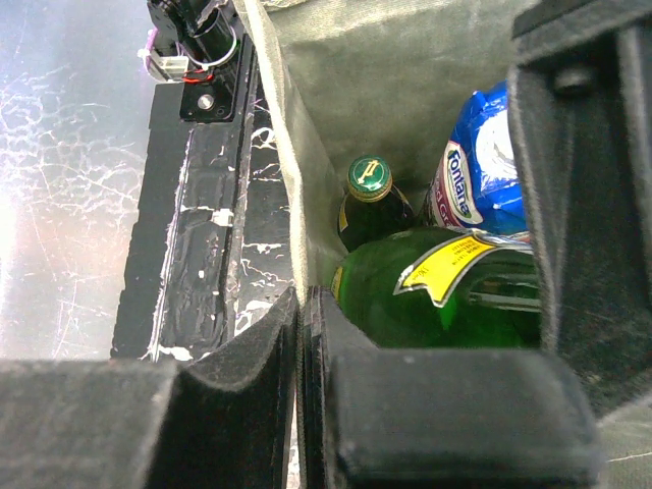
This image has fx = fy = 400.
- Distance of the spot at pixel 189,122 from the lens? [mm] Return JSON.
- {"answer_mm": 499}
- closest to cam between the spot at pixel 410,132 and the spot at pixel 125,78? Return JSON.
- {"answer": "spot at pixel 410,132"}
- camera to the spot at pixel 424,384 distance pls
[mm] Return JSON.
- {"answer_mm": 32}
